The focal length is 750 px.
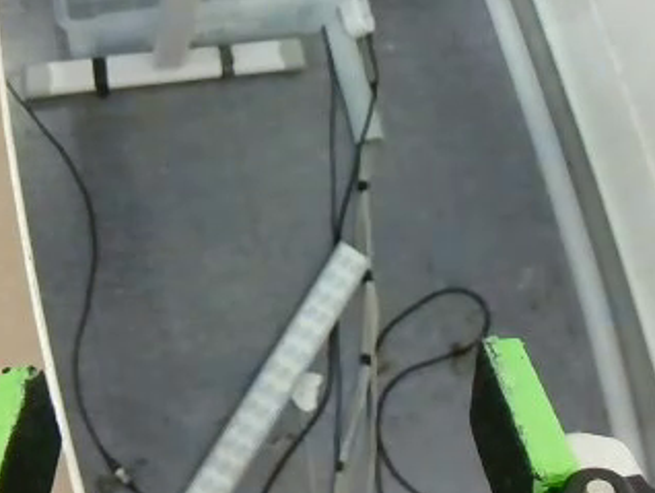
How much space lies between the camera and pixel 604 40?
4.296ft

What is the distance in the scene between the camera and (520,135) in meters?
1.46

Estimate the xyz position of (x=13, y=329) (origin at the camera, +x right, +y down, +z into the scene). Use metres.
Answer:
(-0.135, 0.037, 0.305)

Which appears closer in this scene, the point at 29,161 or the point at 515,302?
the point at 29,161

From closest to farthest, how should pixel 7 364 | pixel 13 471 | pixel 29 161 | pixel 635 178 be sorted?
pixel 13 471 → pixel 7 364 → pixel 29 161 → pixel 635 178

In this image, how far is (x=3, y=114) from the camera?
1.062ft

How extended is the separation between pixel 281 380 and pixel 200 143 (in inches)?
16.87

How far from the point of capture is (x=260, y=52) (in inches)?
52.96

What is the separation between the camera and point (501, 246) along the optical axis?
54.76 inches

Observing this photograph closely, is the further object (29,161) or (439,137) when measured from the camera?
(439,137)

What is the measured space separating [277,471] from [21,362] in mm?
944

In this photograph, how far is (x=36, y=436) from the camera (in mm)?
122

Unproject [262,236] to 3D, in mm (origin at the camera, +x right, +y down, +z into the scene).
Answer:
(-110, -17, 1277)

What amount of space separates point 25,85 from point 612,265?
3.723ft

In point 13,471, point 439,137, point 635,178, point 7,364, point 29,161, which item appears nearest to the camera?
point 13,471

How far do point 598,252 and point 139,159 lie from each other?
34.61 inches

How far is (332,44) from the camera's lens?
1.40 meters

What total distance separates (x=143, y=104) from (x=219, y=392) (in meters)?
0.51

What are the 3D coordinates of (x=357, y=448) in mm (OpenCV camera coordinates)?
(51, 339, 1235)

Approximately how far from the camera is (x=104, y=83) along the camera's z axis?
1253 millimetres

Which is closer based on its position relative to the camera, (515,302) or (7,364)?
(7,364)

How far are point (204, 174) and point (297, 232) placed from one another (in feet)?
0.62

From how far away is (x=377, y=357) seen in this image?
1.28 meters
